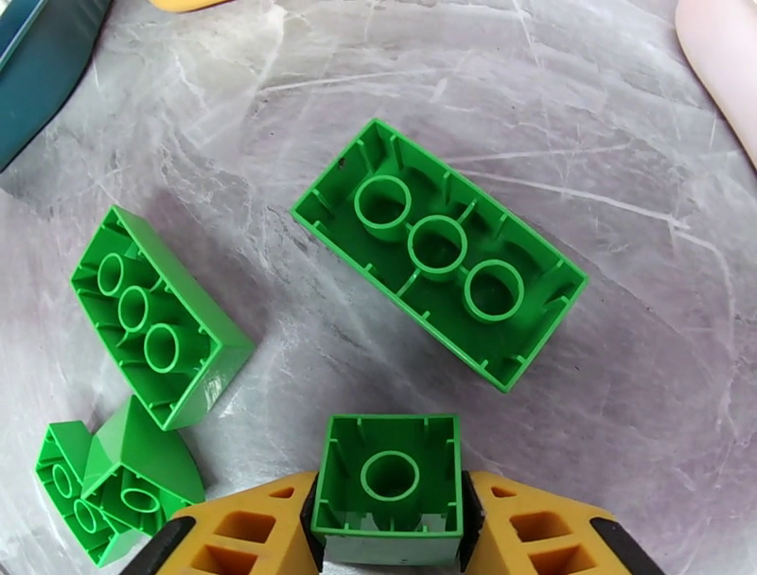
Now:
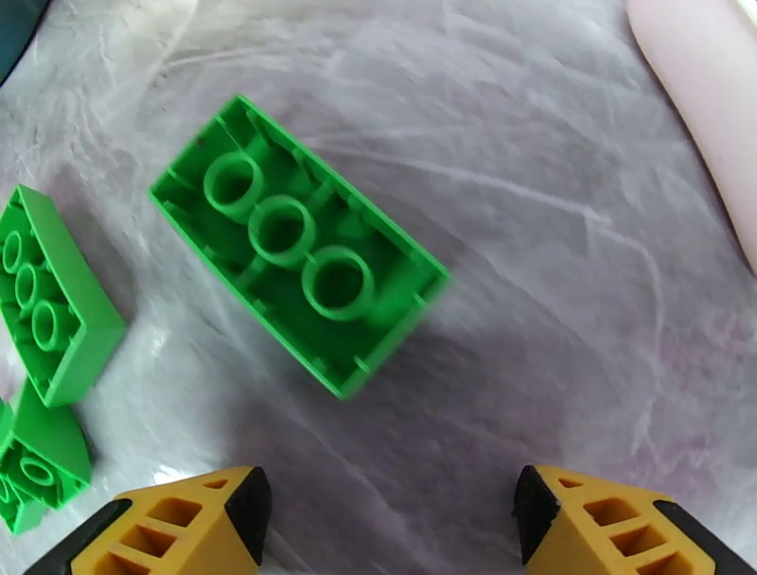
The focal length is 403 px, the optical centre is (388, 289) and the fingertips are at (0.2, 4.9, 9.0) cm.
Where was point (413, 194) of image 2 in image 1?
[531, 210]
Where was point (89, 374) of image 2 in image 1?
[209, 396]
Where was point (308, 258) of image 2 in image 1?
[461, 270]
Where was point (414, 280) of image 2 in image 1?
[547, 287]
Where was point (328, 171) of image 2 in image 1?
[479, 189]
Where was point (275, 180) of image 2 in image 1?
[416, 200]
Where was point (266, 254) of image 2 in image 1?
[427, 268]
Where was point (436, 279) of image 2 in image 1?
[573, 285]
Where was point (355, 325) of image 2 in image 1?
[504, 329]
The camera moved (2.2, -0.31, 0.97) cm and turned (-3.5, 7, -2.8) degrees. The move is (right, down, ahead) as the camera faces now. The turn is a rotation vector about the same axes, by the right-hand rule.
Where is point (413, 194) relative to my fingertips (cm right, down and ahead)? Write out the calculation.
Match in image 1: (531, 210)
Lens distortion: too large to triangulate
Estimated depth ≈ 9.9 cm
Right of the camera = (x − centre x) × depth ÷ focal length = (413 − 388) × 9.9 ÷ 403 = 0.6 cm
Down from the camera = (y − centre y) × depth ÷ focal length = (194 − 289) × 9.9 ÷ 403 = -2.3 cm
Offset = (right, down, depth) − fingertips = (0.6, -2.3, 9.9) − (0.2, 4.9, 9.0) = (0.4, -7.2, 0.9) cm
If I closed now, would that point be between the fingertips? no
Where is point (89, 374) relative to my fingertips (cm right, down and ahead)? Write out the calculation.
Match in image 1: (209, 396)
Lens distortion: too large to triangulate
Estimated depth ≈ 8.8 cm
Right of the camera ≈ -8.7 cm
Down from the camera ≈ 2.4 cm
Offset = (right, down, depth) − fingertips = (-8.7, 2.4, 8.8) − (0.2, 4.9, 9.0) = (-8.9, -2.5, -0.2) cm
If I closed now, would that point be between the fingertips? no
